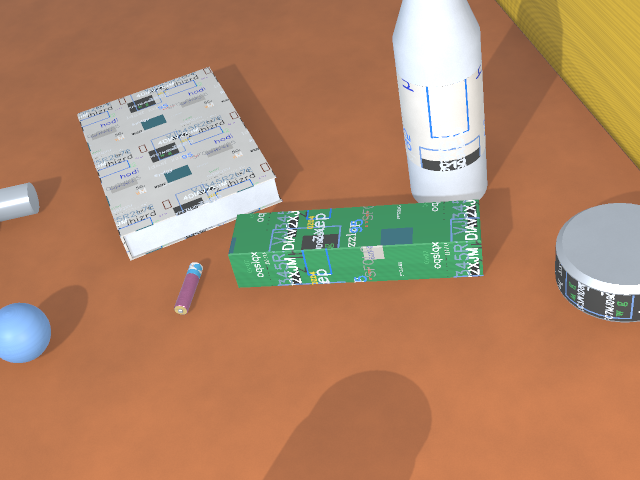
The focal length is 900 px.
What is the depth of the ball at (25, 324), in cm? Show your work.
Real size ≈ 4.0 cm
Edges: (25, 303), (25, 361)
Apparent size = 361 - 303 = 58 px
Distance from the camera = focal length · real size / apparent size = 900 · 4.0 / 58 = 62.1 cm
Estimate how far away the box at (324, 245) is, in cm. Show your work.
Real size ≈ 17.8 cm
Edges: (229, 251), (480, 237)
Apparent size = √((480 - 229)² + (251 - 237)²) = 251 px
Distance from the camera = focal length · real size / apparent size = 900 · 17.8 / 251 = 63.8 cm
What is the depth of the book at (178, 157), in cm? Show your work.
Real size ≈ 13.0 cm
Edges: (103, 187), (248, 131)
Apparent size = √((248 - 103)² + (187 - 131)²) = 155 px
Distance from the camera = focal length · real size / apparent size = 900 · 13.0 / 155 = 75.5 cm
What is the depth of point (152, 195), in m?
0.723
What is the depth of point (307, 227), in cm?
65.2
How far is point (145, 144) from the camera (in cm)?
77.5
